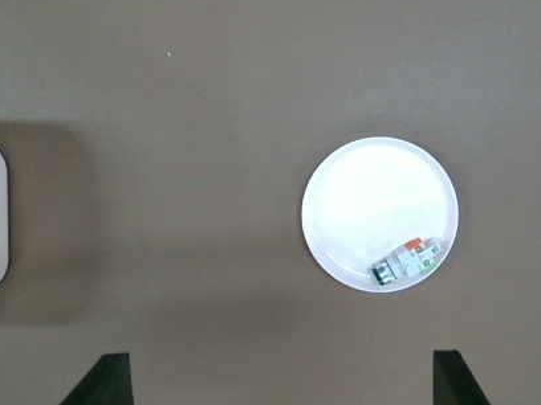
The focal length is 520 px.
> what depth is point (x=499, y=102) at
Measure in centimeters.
around 58.6 cm
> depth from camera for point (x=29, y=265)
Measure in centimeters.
around 67.9 cm
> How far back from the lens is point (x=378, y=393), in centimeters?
around 63.5 cm
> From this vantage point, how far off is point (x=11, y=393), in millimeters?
around 696 mm
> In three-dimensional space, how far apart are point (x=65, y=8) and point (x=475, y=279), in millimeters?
around 605 mm
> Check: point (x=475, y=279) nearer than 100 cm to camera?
yes
